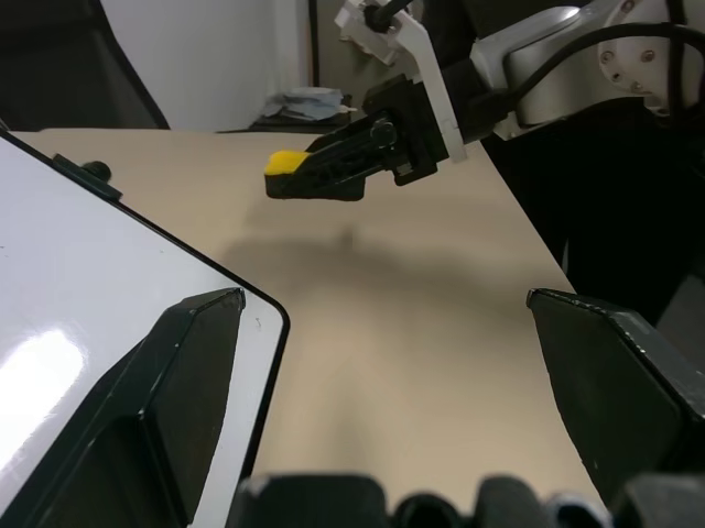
Q1. i need the depth for the spot at pixel (367,409)
[1] 10.5 centimeters
[2] 20.8 centimeters
A1. 2

Q2. Checking: how far is the eraser at (288,163) from my camera right now?
[1] 27.2 centimeters
[2] 56.0 centimeters
A2. 1

Q3. How far is the spot at pixel (47,193) from me, looking through this camera?
[1] 35.2 centimeters
[2] 17.8 centimeters
A3. 2

Q4. Let me know the depth of the spot at pixel (626,402).
[1] 6.8 centimeters
[2] 4.0 centimeters
A4. 1

Q5. In three-dimensional space, how far apart are the spot at pixel (680,468) and the eraser at (288,163)?
[1] 6.3 centimeters
[2] 3.2 centimeters
[3] 12.5 centimeters
[4] 24.7 centimeters
A5. 4

Q6. Length of the straight line joining the spot at pixel (167,266) and the spot at pixel (582,80)?
[1] 14.6 centimeters
[2] 22.5 centimeters
A6. 2

Q7. Report the depth value at the spot at pixel (680,468).
[1] 5.9 centimeters
[2] 11.7 centimeters
[3] 46.0 centimeters
[4] 23.2 centimeters
A7. 1

Q8. In this picture, how far from the camera is the spot at pixel (614,96)?
[1] 13.5 centimeters
[2] 22.0 centimeters
[3] 5.0 centimeters
[4] 8.2 centimeters
A8. 2

